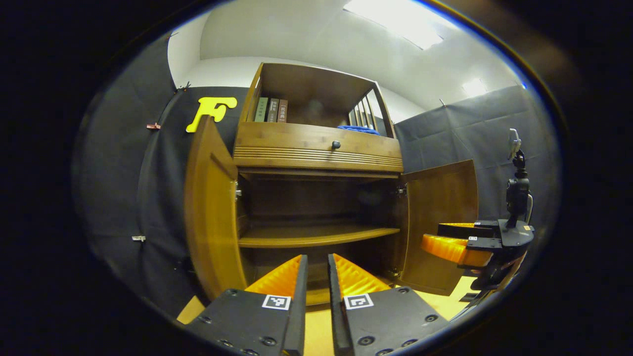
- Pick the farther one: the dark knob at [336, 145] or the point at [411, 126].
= point at [411, 126]
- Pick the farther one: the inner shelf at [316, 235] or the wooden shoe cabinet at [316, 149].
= inner shelf
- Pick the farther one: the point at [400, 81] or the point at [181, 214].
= point at [400, 81]
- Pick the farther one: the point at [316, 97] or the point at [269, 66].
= point at [316, 97]
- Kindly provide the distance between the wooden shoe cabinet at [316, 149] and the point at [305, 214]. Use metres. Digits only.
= 0.437
